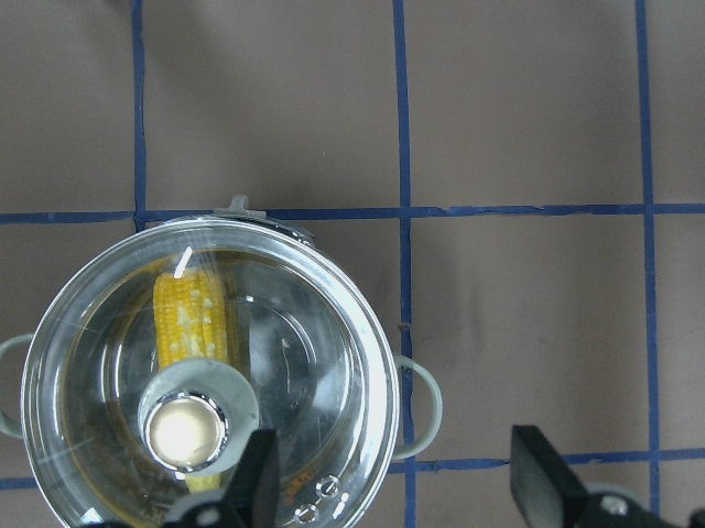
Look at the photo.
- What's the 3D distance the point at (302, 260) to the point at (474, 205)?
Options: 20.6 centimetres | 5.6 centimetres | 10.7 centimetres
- 20.6 centimetres
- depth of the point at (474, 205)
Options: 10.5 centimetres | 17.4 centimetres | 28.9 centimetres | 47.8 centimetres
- 47.8 centimetres
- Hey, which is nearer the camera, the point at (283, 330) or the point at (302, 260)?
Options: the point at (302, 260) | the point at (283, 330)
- the point at (302, 260)
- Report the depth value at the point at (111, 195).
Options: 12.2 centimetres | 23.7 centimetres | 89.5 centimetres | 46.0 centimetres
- 46.0 centimetres
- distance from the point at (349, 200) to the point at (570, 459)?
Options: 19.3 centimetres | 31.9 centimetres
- 31.9 centimetres
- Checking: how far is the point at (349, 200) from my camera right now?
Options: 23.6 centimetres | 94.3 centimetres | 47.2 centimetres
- 47.2 centimetres
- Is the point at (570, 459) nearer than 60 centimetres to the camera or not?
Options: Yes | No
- Yes
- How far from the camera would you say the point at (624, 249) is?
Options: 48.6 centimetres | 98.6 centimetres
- 48.6 centimetres
